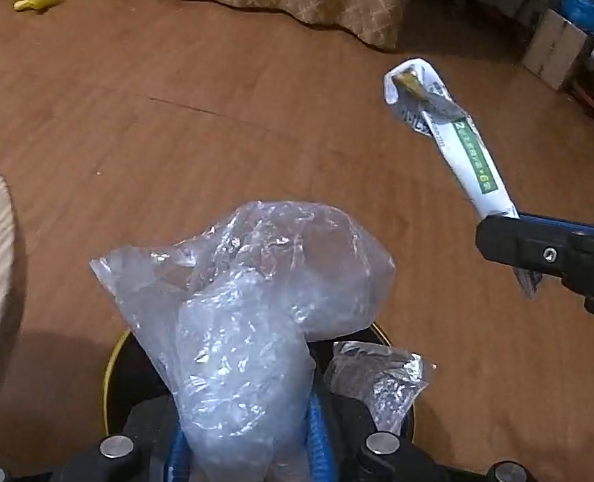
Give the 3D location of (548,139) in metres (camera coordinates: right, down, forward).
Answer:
(0.976, -0.392, 1.403)

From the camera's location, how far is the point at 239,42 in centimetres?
120.7

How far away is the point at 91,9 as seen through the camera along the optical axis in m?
1.213

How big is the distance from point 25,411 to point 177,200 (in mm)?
440

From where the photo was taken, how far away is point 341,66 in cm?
124.8

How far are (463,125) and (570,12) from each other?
90.41 inches

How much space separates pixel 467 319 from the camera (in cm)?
73.5

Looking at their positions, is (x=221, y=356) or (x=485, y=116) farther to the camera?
(x=485, y=116)

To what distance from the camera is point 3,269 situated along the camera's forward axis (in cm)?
11.0

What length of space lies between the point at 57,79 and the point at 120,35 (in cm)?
30.9

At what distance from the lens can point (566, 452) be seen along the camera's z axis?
0.603 metres

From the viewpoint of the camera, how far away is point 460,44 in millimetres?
1838

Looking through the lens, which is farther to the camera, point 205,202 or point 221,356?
point 205,202

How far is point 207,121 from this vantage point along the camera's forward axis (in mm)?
909

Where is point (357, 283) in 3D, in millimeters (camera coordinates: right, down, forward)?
(17, 12, 118)

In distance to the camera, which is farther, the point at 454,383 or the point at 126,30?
the point at 126,30

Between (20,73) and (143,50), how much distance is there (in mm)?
356

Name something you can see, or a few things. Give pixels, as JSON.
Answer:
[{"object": "crumpled clear plastic bag", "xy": [245, 309]}]
